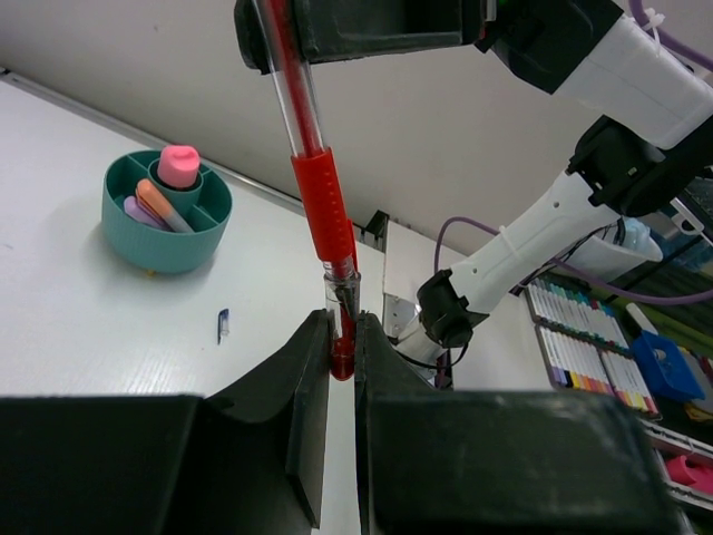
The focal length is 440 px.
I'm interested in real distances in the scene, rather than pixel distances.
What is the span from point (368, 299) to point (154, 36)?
537 mm

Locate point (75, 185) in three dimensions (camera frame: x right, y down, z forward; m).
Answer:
(-0.389, -0.112, 0.590)

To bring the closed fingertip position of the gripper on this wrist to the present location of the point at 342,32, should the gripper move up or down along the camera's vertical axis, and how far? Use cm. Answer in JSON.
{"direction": "up", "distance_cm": 7.2}

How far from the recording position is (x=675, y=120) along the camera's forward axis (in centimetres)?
35.1

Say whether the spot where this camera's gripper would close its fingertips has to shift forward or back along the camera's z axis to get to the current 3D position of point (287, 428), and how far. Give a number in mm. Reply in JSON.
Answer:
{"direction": "back", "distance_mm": 90}

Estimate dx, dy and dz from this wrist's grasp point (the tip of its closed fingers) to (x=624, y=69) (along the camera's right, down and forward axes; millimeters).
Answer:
(186, -153, 144)

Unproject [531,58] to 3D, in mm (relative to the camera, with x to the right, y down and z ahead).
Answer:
(100, -122, 252)

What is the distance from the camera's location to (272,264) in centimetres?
66.6

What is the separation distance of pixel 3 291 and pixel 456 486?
0.581 metres

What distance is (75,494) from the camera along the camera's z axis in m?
0.030

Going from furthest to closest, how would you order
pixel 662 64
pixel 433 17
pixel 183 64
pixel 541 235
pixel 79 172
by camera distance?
pixel 183 64
pixel 79 172
pixel 541 235
pixel 662 64
pixel 433 17

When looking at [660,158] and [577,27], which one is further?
[660,158]

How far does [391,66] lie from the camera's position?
27.08 inches

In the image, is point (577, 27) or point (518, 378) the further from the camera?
point (518, 378)

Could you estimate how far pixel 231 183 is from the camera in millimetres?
762

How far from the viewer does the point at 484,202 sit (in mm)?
855

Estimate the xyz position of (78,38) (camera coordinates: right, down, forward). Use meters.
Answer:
(-0.450, -0.366, 0.690)

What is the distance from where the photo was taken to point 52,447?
32 millimetres

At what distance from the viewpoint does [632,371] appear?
2.978ft

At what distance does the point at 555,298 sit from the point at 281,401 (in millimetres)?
981

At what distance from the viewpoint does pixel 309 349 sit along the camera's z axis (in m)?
0.107

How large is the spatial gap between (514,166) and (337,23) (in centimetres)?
76.5

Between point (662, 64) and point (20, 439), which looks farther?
point (662, 64)

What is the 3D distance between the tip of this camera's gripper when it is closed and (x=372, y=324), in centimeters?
2.2

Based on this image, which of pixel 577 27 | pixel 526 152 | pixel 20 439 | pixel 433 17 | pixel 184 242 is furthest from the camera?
pixel 526 152

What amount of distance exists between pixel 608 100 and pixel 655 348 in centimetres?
278.7

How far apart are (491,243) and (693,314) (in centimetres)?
386.5
